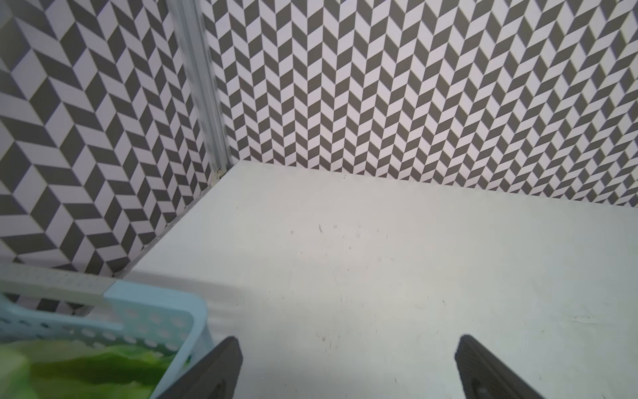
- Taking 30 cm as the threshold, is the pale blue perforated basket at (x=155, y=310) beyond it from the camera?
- No
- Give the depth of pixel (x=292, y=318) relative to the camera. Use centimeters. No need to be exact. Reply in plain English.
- Measured from the camera, pixel (x=292, y=318) is 23 cm away.
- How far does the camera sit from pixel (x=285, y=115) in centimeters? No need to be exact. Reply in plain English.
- Pixel (x=285, y=115) has a depth from the camera of 45 cm.
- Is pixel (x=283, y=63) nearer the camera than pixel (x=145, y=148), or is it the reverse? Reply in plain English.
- Of pixel (x=283, y=63) and pixel (x=145, y=148), nearest the camera position is pixel (x=145, y=148).
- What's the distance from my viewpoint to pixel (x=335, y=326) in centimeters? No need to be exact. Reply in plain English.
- Relative to the camera, pixel (x=335, y=326) sits at a depth of 23 cm.
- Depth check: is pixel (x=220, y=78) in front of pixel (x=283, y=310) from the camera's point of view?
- No
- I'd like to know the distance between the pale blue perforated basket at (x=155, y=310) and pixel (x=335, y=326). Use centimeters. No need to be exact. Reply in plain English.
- The distance separating the pale blue perforated basket at (x=155, y=310) and pixel (x=335, y=326) is roughly 16 cm.
